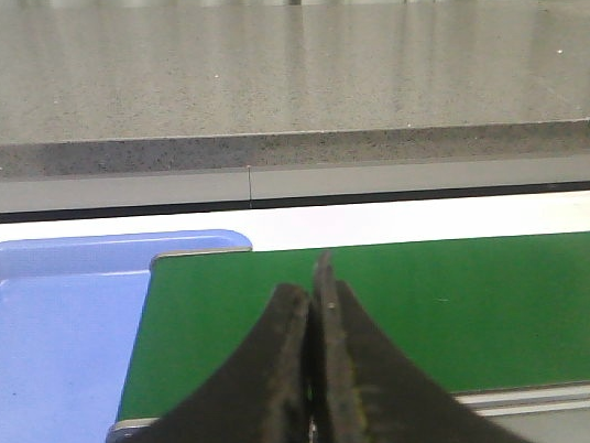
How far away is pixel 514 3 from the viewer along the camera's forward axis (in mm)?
1082

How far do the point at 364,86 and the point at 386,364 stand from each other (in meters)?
0.635

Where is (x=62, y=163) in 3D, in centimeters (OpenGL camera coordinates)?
(-24.0, 6.0, -56.5)

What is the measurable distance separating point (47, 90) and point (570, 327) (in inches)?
24.64

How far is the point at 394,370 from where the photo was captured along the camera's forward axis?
0.253ft

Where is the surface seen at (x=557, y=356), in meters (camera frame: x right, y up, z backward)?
(0.164, -0.084, -0.340)

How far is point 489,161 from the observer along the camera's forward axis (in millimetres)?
602

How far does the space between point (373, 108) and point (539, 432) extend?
1.258ft

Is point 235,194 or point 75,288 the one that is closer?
point 75,288

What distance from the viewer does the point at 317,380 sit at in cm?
10.0

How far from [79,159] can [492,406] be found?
0.450m

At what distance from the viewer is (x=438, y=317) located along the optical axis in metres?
0.372

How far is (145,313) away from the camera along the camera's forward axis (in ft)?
1.249

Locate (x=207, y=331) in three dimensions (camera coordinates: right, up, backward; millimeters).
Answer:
(-58, -73, -367)

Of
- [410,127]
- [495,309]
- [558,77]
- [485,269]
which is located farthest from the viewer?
[558,77]

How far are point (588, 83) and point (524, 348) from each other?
0.468m

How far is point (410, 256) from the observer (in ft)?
1.408

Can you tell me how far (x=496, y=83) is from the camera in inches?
26.84

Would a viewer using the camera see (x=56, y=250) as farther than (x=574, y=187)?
No

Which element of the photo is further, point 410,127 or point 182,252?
point 410,127

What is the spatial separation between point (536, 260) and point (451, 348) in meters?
0.122

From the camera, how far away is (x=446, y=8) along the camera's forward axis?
3.489 feet

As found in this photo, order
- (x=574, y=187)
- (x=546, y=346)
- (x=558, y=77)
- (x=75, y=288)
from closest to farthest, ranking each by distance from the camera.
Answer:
(x=546, y=346) < (x=75, y=288) < (x=574, y=187) < (x=558, y=77)
